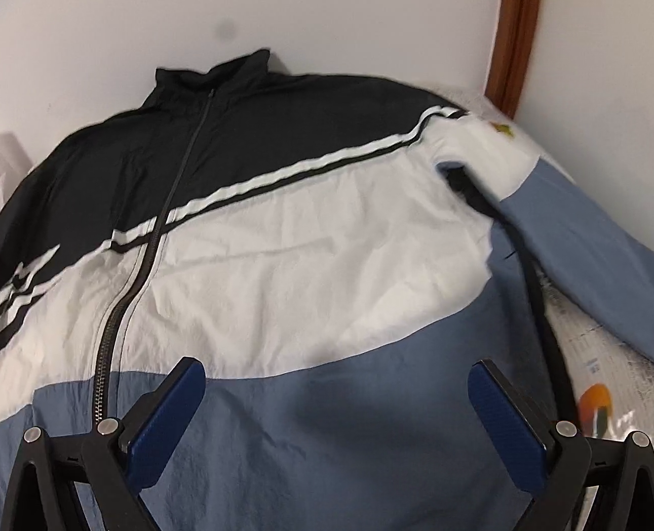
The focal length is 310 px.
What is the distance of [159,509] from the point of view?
0.10 meters

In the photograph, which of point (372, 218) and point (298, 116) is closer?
point (372, 218)

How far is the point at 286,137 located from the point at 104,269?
0.827 ft

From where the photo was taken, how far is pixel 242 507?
0.12 m

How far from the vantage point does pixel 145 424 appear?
0.217 ft

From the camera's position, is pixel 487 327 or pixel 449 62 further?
pixel 449 62

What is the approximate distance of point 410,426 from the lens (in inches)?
5.80

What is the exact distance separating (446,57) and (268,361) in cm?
58.9

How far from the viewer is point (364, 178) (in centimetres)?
29.7

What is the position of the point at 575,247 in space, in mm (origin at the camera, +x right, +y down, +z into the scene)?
(244, -18, 235)

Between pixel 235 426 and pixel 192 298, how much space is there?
0.307 ft

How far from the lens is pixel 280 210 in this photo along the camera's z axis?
10.65 inches

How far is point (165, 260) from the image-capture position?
23.4 cm

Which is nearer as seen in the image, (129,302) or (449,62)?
(129,302)

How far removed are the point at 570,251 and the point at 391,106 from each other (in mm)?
303

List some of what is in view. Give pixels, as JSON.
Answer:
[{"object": "table", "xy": [635, 382]}, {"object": "blue sleeve", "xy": [604, 275]}]

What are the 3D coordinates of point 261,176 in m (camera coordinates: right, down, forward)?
(-0.067, -0.090, 0.306)

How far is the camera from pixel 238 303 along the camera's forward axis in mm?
203
